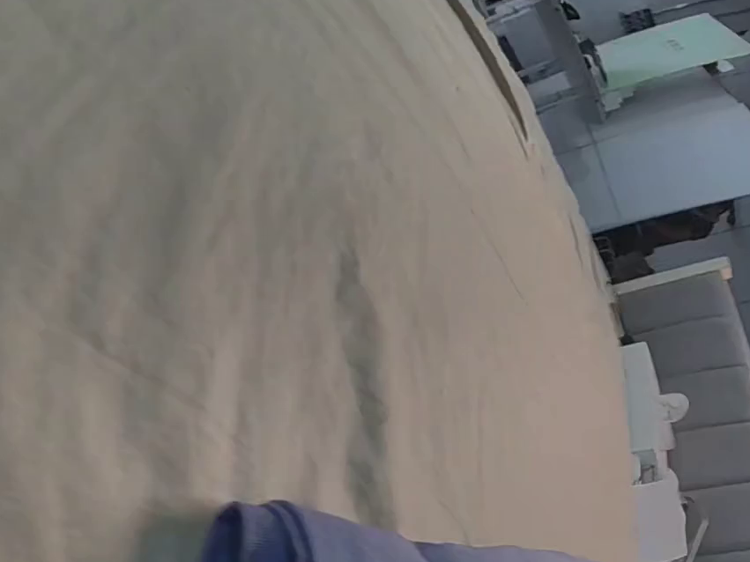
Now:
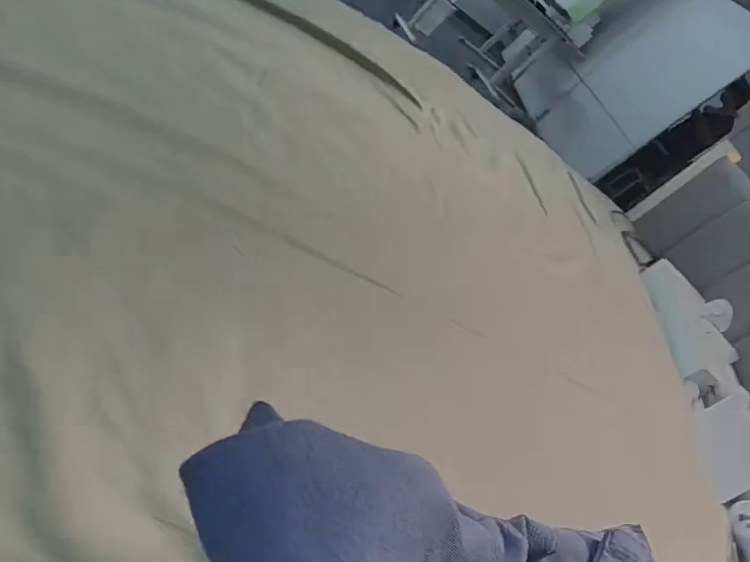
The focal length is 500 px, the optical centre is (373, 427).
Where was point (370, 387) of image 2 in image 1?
[507, 399]
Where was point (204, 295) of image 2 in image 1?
[427, 258]
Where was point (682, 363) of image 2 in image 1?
[635, 438]
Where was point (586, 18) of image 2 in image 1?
[622, 88]
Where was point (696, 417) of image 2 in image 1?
[633, 489]
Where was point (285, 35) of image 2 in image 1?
[445, 12]
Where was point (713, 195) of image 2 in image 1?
[697, 301]
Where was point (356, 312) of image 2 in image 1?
[501, 322]
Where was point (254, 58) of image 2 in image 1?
[432, 24]
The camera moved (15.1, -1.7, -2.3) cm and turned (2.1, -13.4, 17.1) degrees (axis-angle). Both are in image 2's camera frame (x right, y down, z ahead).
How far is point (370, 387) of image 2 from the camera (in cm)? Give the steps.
In image 1: (507, 399)
Lens distortion: small
Without the rotation = (507, 399) rotated by (-2.1, 13.4, -17.1) degrees = (628, 355)
Shift in x = 628 - 370 = 258 px
Pixels from centre = 628 - 373 = 255 px
Depth = (focal length · move right - pixels from centre · move ahead) / shift = (500 · 15.1 - 255 · (-2.3)) / 258 = (7550 - (-586.5)) / 258 = 8136.5 / 258 = 31.5 cm
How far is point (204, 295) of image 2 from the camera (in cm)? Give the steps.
In image 1: (427, 258)
Lens distortion: too large to triangulate
Depth ≈ 26.0 cm
